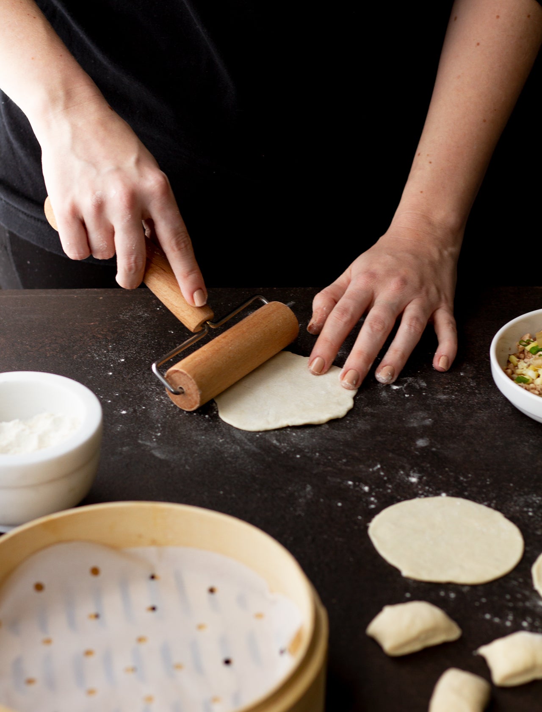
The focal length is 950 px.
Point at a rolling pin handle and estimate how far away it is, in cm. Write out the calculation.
Location: (160, 282)
Edge pixels: (48, 195), (208, 320)
Size in the image = √((208 - 48)² + (320 - 195)²) = 203 px
True size ≈ 13.9 cm
Depth = focal length × true size / size in the image = 950 × 13.9 / 203 = 65.0 cm
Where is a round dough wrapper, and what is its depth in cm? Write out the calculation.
Location: (446, 540)
Edge pixels: (368, 529), (522, 549)
Size in the image = √((522 - 368)² + (549 - 529)²) = 155 px
True size ≈ 8.7 cm
Depth = focal length × true size / size in the image = 950 × 8.7 / 155 = 53.3 cm
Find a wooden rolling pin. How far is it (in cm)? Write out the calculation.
Location: (221, 347)
Edge pixels: (44, 209), (255, 367)
Size in the image = √((255 - 44)² + (367 - 209)²) = 264 px
True size ≈ 18.0 cm
Depth = focal length × true size / size in the image = 950 × 18.0 / 264 = 64.8 cm
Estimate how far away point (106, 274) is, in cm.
82.9
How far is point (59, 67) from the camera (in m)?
0.637
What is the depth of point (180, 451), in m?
0.591
